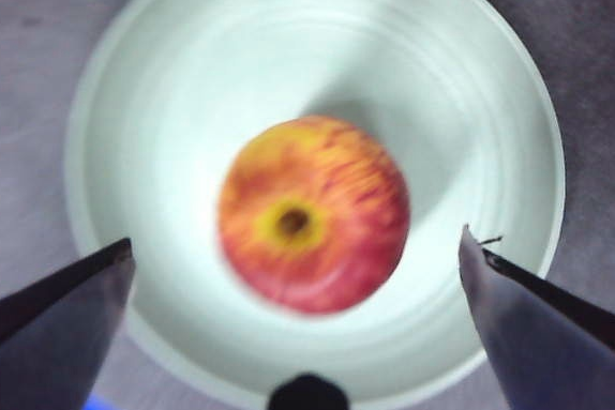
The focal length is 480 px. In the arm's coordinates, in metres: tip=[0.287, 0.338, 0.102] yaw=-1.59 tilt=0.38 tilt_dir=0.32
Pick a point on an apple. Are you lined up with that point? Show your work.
Apple: pixel (315, 197)
Where the gripper would land: (308, 238)
Offset right in the picture ~ 0.002 m
Offset up in the picture ~ 0.014 m
Picture right, in the arm's axes = (cos(yaw), sin(yaw)) = (cos(-1.59), sin(-1.59)) = (-0.019, -1.000)
Picture up, in the arm's axes = (-sin(yaw), cos(yaw)) = (1.000, -0.019)
Move = offset right * picture right + offset up * picture up = 0.002 * (-0.019, -1.000) + 0.014 * (1.000, -0.019) = (0.014, -0.002) m
Goal = tip + move = (0.287, 0.338) + (0.014, -0.002) = (0.301, 0.336) m
Length of the move = sqrt(0.014**2 + (-0.002)**2) = 0.014 m
Lined up (within 0.02 m)? 0.014 < 0.02, so yes
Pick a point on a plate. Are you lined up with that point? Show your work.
Plate: pixel (272, 27)
Where the gripper would land: (308, 238)
Offset right in the picture ~ -0.023 m
Offset up in the picture ~ 0.082 m
Picture right, in the arm's axes = (cos(yaw), sin(yaw)) = (cos(-1.59), sin(-1.59)) = (-0.019, -1.000)
Picture up, in the arm's axes = (-sin(yaw), cos(yaw)) = (1.000, -0.019)
Move = offset right * picture right + offset up * picture up = -0.023 * (-0.019, -1.000) + 0.082 * (1.000, -0.019) = (0.082, 0.021) m
Goal = tip + move = (0.287, 0.338) + (0.082, 0.021) = (0.369, 0.359) m
Length of the move = sqrt(0.082**2 + 0.021**2) = 0.085 m
Lined up (within 0.02 m)? 0.085 >= 0.02, so no
